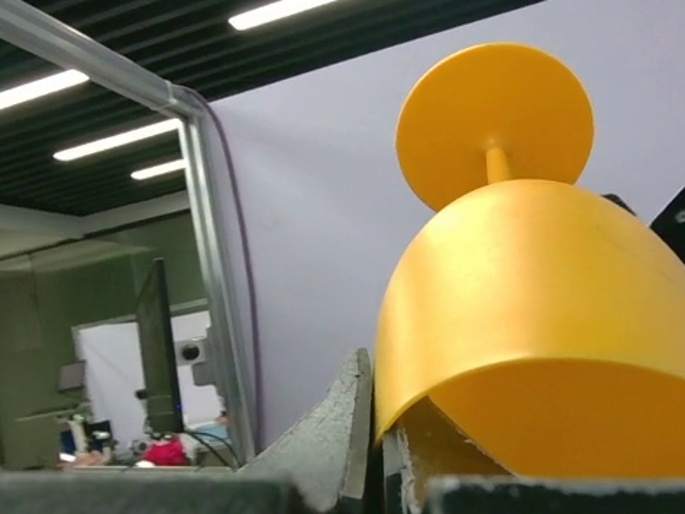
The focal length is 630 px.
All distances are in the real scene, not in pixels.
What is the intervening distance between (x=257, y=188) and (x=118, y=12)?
2080 millimetres

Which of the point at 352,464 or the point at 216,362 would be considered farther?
the point at 216,362

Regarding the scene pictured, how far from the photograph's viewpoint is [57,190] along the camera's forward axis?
4.51m

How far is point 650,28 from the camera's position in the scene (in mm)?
733

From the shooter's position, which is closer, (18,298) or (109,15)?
(109,15)

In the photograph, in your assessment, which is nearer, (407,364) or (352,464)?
(352,464)

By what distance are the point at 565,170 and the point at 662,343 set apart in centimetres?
15.0

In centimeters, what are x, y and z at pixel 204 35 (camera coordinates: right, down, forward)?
(-59.9, -97.4, 286.1)

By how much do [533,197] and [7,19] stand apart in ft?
2.02

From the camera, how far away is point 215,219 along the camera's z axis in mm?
893

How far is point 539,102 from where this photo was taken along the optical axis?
0.22 m

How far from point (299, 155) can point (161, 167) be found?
12.239ft

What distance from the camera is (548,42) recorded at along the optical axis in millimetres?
771

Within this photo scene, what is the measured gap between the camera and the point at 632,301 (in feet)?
0.34

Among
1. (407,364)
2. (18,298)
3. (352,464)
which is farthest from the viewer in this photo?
(18,298)

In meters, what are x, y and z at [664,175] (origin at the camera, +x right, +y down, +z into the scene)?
(0.382, -0.096, 0.721)

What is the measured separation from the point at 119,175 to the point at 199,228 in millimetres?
3818

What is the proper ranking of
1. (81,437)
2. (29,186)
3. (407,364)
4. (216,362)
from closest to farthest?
(407,364), (216,362), (81,437), (29,186)

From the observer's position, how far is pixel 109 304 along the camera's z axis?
469.4cm

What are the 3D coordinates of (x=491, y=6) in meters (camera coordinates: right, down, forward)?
(0.715, -1.186, 2.987)

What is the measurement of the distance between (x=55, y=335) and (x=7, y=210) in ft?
3.14

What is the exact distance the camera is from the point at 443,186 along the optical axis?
23.7 centimetres

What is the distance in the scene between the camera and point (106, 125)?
3.69m
